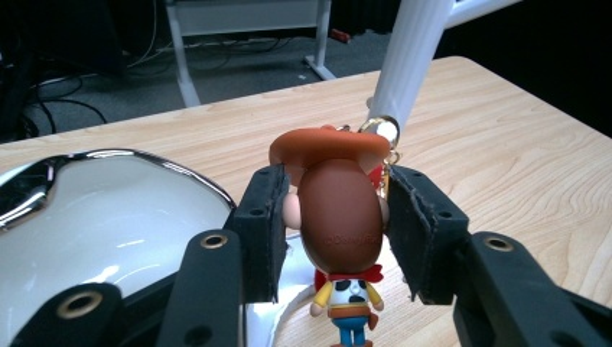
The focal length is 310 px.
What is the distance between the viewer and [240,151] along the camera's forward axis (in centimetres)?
33.7

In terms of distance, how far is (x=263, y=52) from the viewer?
196.1 cm

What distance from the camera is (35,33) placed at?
4.868 feet

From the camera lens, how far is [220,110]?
15.14 inches

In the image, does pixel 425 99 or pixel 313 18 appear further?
pixel 313 18

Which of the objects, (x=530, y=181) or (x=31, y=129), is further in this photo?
(x=31, y=129)

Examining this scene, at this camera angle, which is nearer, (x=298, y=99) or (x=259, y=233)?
(x=259, y=233)

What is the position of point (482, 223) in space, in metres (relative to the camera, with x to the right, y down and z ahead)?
(0.168, 0.047, 0.296)

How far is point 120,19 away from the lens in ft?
5.200

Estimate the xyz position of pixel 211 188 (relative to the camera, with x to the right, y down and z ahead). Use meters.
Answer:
(-0.055, 0.009, 0.183)

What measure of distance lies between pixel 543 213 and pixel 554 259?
0.180 ft

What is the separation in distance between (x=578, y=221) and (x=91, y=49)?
171.2 cm

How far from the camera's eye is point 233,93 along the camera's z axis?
5.276 ft

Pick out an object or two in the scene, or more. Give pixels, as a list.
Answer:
- cowboy figurine (339, 217)

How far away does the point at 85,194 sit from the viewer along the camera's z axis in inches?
7.13

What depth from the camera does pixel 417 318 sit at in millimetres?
229

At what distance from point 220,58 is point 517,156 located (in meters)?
1.795

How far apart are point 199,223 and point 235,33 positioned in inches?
80.39
